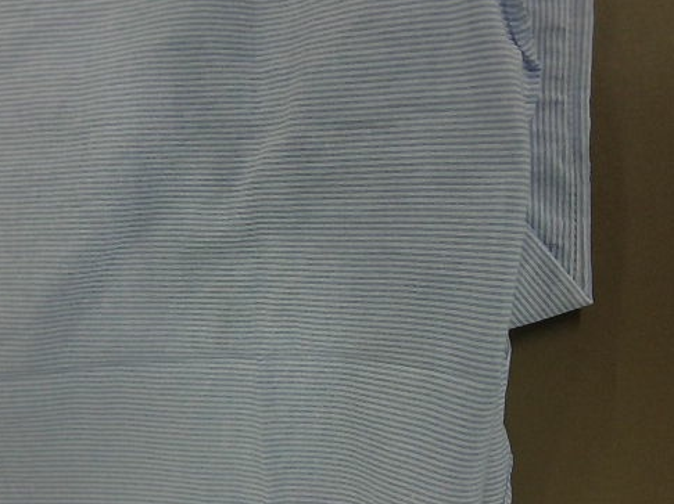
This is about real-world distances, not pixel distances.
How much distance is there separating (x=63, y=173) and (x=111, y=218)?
1.37 inches

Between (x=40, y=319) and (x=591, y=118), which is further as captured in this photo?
(x=40, y=319)

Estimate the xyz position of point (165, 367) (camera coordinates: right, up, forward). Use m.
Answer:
(-0.080, -0.054, 0.299)

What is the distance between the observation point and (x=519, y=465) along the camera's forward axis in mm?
273

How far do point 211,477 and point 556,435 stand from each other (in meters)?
0.16

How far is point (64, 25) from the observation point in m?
0.31

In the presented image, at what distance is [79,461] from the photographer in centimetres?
30.7

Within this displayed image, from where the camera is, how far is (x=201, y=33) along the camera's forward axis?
0.29 meters

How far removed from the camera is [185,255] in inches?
11.52

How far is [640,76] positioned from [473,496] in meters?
0.18

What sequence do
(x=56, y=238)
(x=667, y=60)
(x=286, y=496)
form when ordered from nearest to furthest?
(x=667, y=60)
(x=286, y=496)
(x=56, y=238)

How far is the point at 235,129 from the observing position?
0.29 meters

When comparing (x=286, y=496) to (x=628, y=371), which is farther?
(x=286, y=496)

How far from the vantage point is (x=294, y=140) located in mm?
280

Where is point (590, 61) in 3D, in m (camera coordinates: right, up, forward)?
(0.104, 0.078, 0.264)

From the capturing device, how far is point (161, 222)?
29.6 cm

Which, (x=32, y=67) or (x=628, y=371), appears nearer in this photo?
(x=628, y=371)

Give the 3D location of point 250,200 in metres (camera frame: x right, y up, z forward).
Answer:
(-0.038, 0.023, 0.286)

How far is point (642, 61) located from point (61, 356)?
0.29 m

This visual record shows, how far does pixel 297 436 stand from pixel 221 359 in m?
0.05

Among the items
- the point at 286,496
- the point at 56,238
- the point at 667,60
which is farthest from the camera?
the point at 56,238

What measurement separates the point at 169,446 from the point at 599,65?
25.4cm

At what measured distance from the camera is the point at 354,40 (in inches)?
10.76
